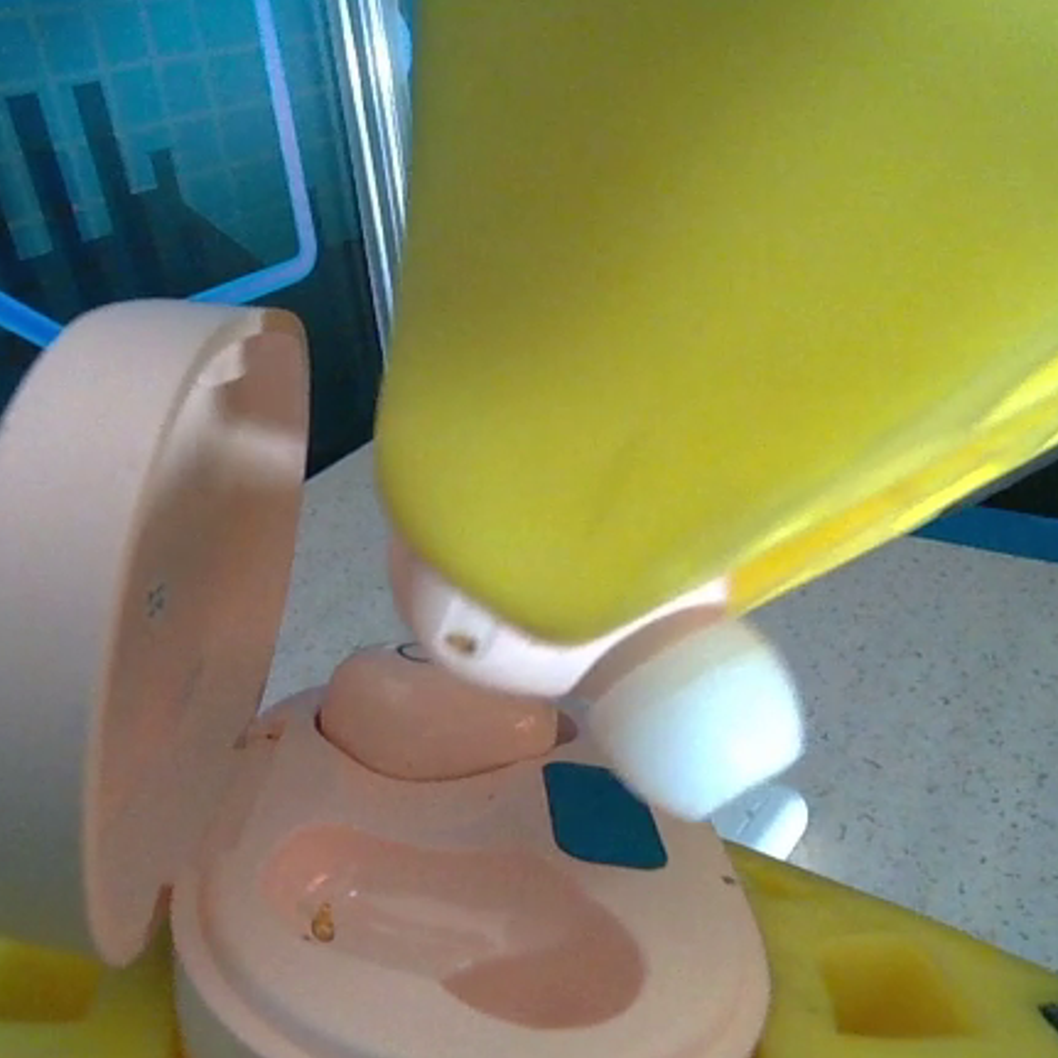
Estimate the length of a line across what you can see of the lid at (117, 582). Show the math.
Physical size ≈ 3.7 cm
Opposite edges: (26, 938), (189, 306)
Apparent size = sqrt((189 - 26)^2 + (938 - 306)^2) = 653 px
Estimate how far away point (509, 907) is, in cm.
6.1
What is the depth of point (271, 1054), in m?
0.048
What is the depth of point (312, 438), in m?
0.771
